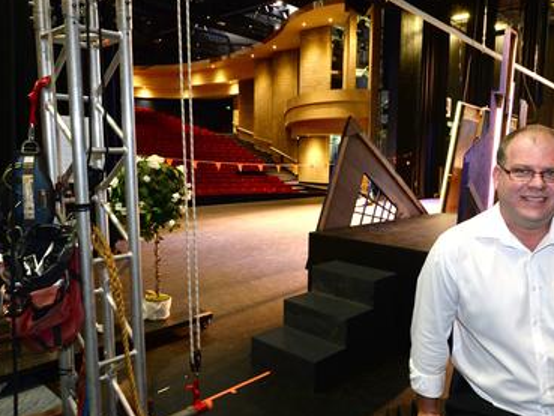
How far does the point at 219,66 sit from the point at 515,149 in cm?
1955

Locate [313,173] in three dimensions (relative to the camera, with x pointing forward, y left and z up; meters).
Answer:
(16.44, -1.52, 1.39)

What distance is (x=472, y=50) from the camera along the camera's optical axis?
721 centimetres

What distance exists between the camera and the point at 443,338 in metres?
1.32

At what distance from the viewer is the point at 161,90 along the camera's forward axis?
2316 cm

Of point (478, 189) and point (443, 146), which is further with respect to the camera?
point (443, 146)

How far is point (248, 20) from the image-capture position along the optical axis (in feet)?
63.2

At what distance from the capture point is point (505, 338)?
3.98 feet

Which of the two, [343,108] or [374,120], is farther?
[343,108]

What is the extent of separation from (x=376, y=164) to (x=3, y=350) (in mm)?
3305

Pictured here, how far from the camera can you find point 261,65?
18.2 m

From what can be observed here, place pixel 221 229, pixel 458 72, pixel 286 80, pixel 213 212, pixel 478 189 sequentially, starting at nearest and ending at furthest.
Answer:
pixel 478 189, pixel 221 229, pixel 213 212, pixel 458 72, pixel 286 80

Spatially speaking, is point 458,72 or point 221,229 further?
point 458,72

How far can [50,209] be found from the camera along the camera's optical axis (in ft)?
5.07

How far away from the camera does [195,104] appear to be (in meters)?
23.4

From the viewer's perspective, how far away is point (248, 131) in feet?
66.9

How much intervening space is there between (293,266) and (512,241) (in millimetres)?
4043

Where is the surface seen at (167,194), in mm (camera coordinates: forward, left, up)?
(3054, 743, 101)

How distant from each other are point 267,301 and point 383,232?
4.19ft

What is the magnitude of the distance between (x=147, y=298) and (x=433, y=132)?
942cm

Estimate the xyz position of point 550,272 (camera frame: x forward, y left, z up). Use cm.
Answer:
(118, -84, -20)

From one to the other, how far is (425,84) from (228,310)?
8.87 m

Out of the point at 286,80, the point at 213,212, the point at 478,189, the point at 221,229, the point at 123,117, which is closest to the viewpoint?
the point at 123,117
